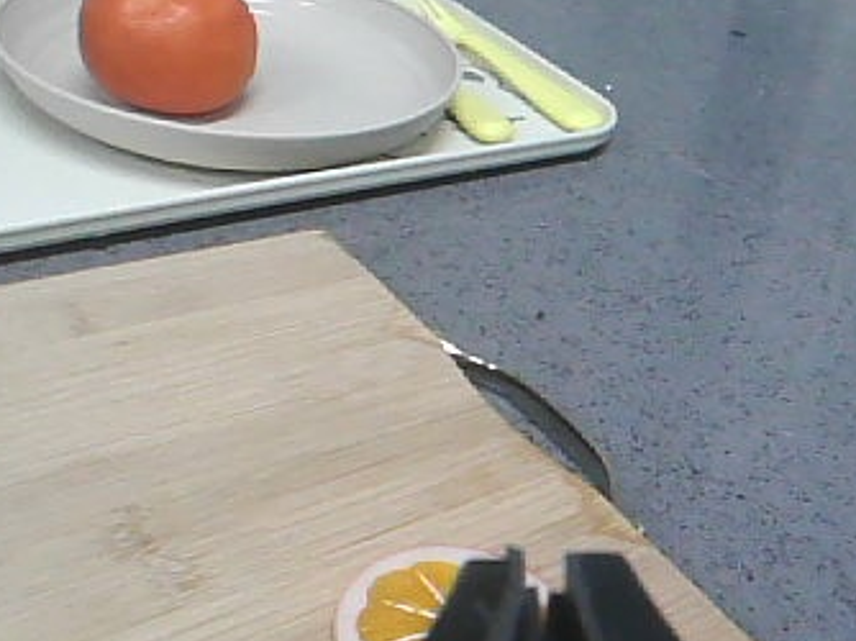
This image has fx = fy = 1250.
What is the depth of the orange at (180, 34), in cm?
47.9
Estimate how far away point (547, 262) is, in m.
0.497
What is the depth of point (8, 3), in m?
0.537
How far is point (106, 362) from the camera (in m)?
0.370
